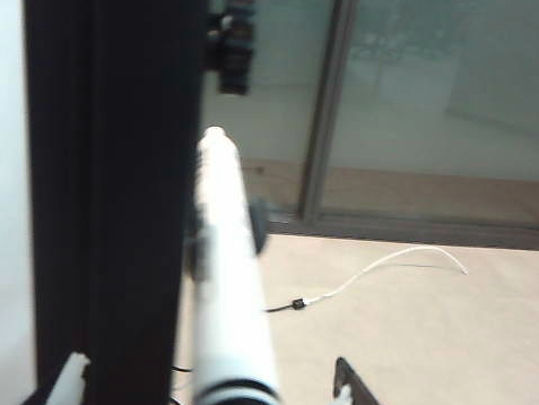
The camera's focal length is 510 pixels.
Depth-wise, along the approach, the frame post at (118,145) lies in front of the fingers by 28 millimeters.
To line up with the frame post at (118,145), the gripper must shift left.
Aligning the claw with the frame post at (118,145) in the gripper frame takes 20 millimeters to the left and 31 millimeters up.
